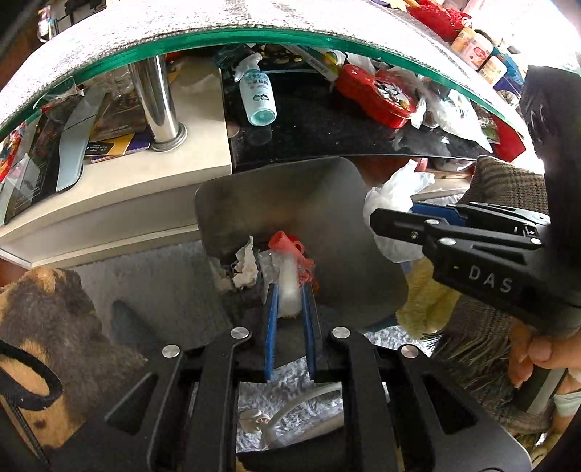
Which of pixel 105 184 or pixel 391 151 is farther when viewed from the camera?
pixel 391 151

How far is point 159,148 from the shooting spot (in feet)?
0.725

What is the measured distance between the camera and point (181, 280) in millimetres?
385

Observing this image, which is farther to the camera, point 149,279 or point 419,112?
point 149,279

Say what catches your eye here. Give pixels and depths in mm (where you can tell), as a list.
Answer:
- spray bottle (256, 91): 250 mm
- plush toy (47, 320)
- steel trash bin (326, 203)
- white cable (289, 405)
- bag (395, 189): 140 mm
- white plastic tube (289, 287)

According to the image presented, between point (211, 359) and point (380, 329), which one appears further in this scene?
point (380, 329)

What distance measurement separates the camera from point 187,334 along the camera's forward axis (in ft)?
1.165

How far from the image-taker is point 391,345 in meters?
0.428

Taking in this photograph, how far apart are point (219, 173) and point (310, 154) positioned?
4.71 inches

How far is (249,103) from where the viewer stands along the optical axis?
0.250 m

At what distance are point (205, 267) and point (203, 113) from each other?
27.5 cm

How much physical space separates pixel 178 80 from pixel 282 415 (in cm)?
59.3

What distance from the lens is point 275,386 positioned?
14.03 inches

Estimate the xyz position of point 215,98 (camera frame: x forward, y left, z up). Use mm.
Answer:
(273, 112, 200)

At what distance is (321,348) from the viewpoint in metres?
0.072

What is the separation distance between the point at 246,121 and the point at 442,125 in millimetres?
387

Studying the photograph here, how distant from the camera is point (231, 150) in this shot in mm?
255

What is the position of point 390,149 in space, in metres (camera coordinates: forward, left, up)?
(0.327, -0.163, 0.139)
